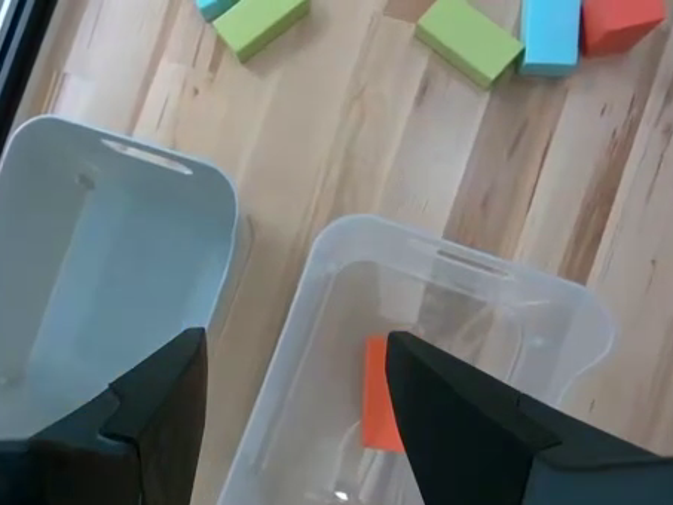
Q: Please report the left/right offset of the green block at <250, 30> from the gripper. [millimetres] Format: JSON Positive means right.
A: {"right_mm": -23}
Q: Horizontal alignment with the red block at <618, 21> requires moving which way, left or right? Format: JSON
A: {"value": "right"}
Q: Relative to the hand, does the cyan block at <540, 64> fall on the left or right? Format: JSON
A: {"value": "right"}
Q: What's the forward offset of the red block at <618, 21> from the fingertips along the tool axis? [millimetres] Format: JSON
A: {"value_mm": 205}
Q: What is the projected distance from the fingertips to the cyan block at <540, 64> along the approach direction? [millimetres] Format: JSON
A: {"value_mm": 219}
